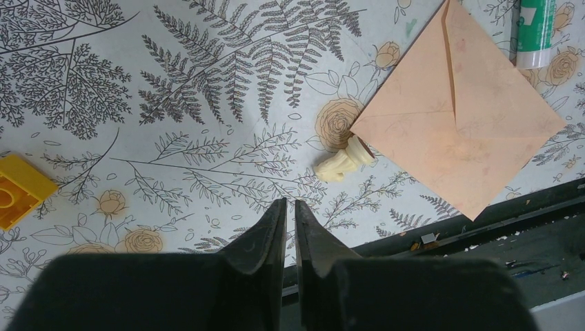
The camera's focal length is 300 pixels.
Lateral shift needed to align the end effector with the envelope seen at (x=457, y=120)?
Answer: Right 13.1 cm
Along the gripper's pointing direction, would the green-and-white glue stick seen at (x=539, y=38) lie beyond a 20 cm advance? Write 1 for yes and 0 for no.
Answer: 0
In the left-right direction, how far is the green-and-white glue stick seen at (x=539, y=38) from the fingers?
Answer: Right 17.3 cm
Tell me whether the jaws would still fall short of the envelope seen at (x=457, y=120) once pushed 20 cm along their axis. Write 1 for yes and 0 for no.
Answer: 0
